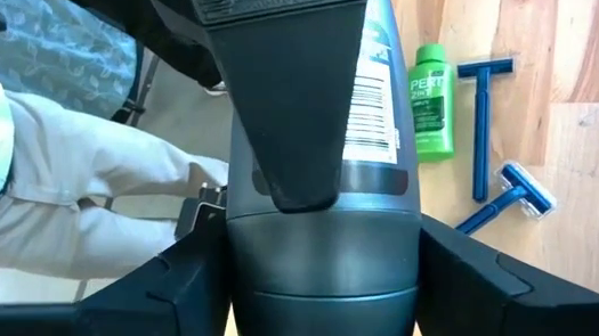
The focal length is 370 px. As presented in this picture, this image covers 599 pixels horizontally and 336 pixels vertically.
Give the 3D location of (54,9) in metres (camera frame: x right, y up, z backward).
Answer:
(-1.276, 0.825, -1.874)

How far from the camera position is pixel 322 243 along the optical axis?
0.250 ft

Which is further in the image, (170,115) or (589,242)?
(170,115)

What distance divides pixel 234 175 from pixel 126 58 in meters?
2.416

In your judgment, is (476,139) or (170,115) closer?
(476,139)

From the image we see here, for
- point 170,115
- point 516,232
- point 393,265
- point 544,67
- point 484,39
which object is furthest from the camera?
point 170,115

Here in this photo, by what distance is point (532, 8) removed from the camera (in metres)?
0.303

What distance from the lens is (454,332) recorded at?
0.076 meters

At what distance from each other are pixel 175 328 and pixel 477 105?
293mm

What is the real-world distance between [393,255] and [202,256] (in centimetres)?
4.0

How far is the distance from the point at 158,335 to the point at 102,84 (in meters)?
2.378

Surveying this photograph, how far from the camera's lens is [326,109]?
6.2cm

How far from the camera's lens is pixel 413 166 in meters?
0.091

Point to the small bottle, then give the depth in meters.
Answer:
[430,98], 0.298 meters

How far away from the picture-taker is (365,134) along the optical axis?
0.082 metres

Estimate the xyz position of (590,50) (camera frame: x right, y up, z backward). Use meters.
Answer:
(0.210, 0.085, -0.273)

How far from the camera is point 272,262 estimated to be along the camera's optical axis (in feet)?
0.259

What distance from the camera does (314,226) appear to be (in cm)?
7.6
